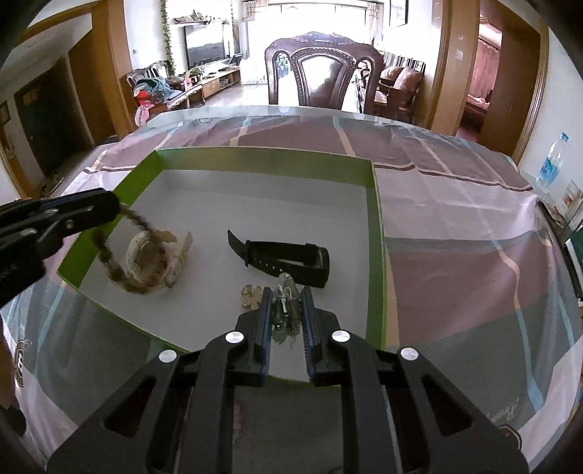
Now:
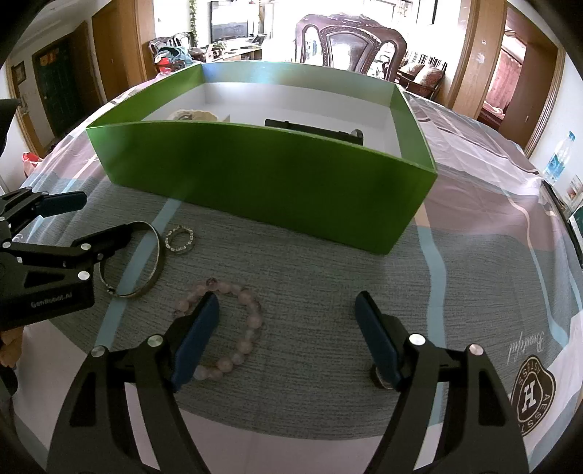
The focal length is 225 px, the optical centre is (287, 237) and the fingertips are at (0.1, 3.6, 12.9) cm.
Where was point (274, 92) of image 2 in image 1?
[240, 179]
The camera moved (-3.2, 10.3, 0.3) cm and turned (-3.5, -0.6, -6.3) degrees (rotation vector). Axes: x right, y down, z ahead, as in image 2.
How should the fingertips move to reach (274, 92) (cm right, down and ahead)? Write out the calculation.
Same point in image 1: (240, 179)
Lens distortion: too large to triangulate
Depth by eye ~ 25.6 cm
Right of the camera ~ -1.7 cm
Down from the camera ~ -19.4 cm
From the fingertips = (right, down, depth) - fingertips = (-1.7, -19.4, 25.6) - (0.1, 3.6, 12.9) = (-1.8, -23.0, 12.7) cm
If I closed now, would that point be between the fingertips? no
